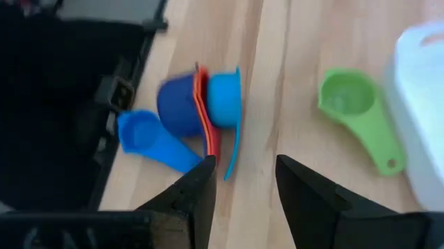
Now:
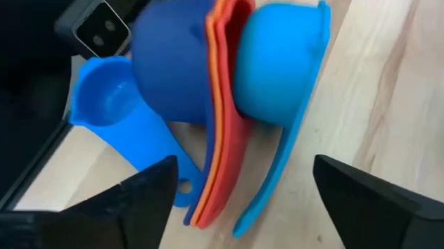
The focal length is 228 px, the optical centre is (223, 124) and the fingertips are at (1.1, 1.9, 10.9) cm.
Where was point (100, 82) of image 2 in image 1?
[132, 125]
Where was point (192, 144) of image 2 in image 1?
[193, 147]
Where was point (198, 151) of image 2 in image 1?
[197, 149]
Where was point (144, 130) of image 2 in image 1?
[168, 145]
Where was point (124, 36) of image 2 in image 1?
[131, 94]
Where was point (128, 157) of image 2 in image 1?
[164, 160]
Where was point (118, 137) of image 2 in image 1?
[155, 152]
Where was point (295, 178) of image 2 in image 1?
[245, 150]
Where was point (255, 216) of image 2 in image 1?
[232, 170]
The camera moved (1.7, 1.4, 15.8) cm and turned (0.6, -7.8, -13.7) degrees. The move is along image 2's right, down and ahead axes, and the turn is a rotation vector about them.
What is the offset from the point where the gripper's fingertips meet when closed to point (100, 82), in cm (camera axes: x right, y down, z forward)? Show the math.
Match in image 1: (132, 125)
Lens distortion: small
With the camera's turn undone = (132, 125) rotated by (-0.6, 7.8, 13.7) degrees = (168, 110)
Parallax in x = 168 − 100 = 68 px
Pixels from centre = 168 − 223 = -55 px
Depth = (focal length × move right − pixels from centre × move ahead) ÷ parallax = (228 × 1.7 − (-55) × 15.8) ÷ 68 = (387.6 − (-869)) ÷ 68 = 1256.6 ÷ 68 = 18.5 cm
Right of the camera = (x − centre x) × depth ÷ focal length = (100 − 223) × 18.5 ÷ 228 = -10.0 cm
Down from the camera = (y − centre y) × depth ÷ focal length = (82 − 124) × 18.5 ÷ 228 = -3.4 cm
From the fingertips = (right, down, depth) − fingertips = (-10.0, -3.4, 18.5) − (1.1, 1.9, 10.9) = (-11.1, -5.3, 7.6) cm
Between the fingers? no
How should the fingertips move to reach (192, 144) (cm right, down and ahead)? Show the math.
Match in image 1: (193, 147)
Lens distortion: small
With the camera's turn undone = (193, 147) rotated by (-0.6, 7.8, 13.7) degrees = (219, 145)
Parallax in x = 219 − 192 = 27 px
Pixels from centre = 219 − 223 = -4 px
Depth = (focal length × move right − pixels from centre × move ahead) ÷ parallax = (228 × 1.7 − (-4) × 15.8) ÷ 27 = (387.6 − (-63.2)) ÷ 27 = 450.8 ÷ 27 = 16.7 cm
Right of the camera = (x − centre x) × depth ÷ focal length = (192 − 223) × 16.7 ÷ 228 = -2.3 cm
Down from the camera = (y − centre y) × depth ÷ focal length = (144 − 124) × 16.7 ÷ 228 = 1.5 cm
From the fingertips = (right, down, depth) − fingertips = (-2.3, 1.5, 16.7) − (1.1, 1.9, 10.9) = (-3.4, -0.4, 5.8) cm
Between the fingers? no
